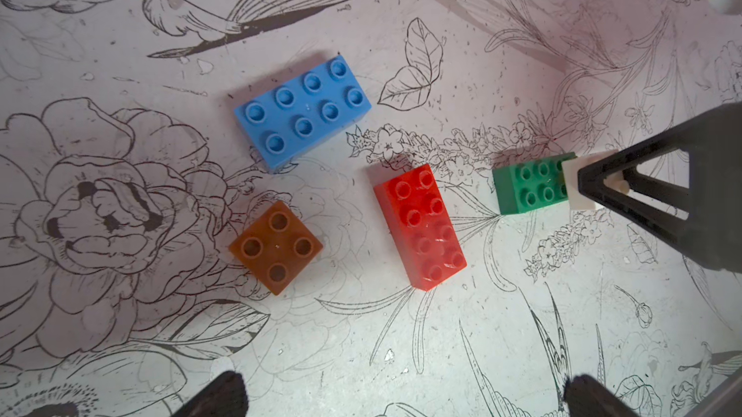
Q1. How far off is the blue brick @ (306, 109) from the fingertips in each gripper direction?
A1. 2.1 inches to the left, then 2.0 inches up, then 4.4 inches forward

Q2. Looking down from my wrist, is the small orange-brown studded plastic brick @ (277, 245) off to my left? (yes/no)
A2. Yes

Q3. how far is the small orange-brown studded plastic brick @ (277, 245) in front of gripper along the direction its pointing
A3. Around 2.9 inches

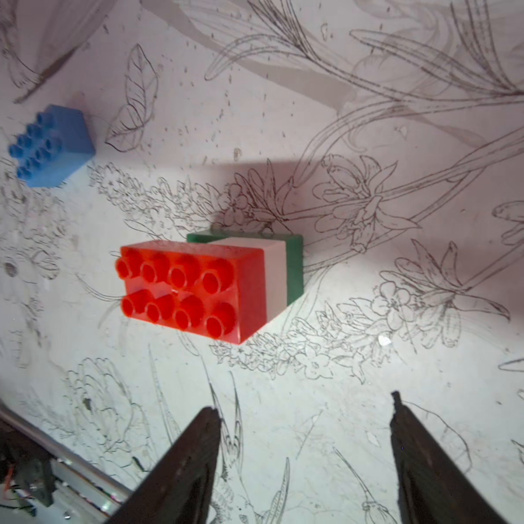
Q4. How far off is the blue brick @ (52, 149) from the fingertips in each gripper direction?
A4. 6.6 inches to the left, then 2.3 inches up, then 5.5 inches forward

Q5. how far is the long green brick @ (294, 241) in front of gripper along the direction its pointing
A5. Around 2.9 inches

